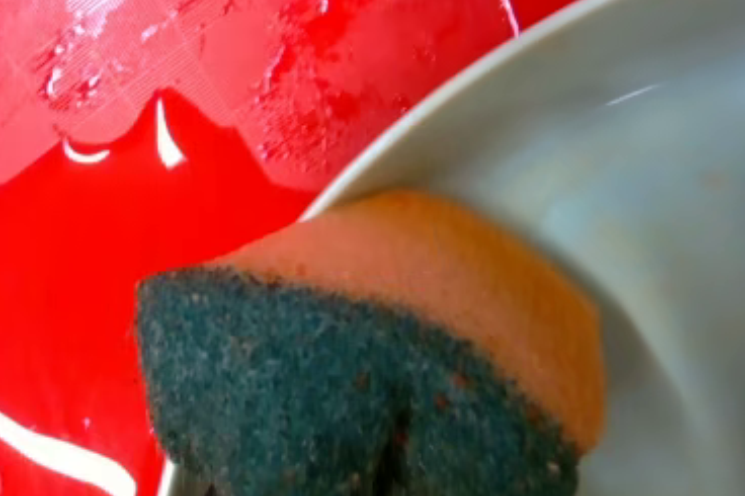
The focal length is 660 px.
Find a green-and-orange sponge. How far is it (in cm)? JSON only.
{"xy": [373, 351], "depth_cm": 6.6}
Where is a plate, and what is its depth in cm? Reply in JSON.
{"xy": [693, 134], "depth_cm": 8.0}
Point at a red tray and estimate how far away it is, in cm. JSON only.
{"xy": [100, 61], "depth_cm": 10.1}
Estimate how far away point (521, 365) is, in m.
0.071
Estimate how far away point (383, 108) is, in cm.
9.3
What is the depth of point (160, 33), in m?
0.098
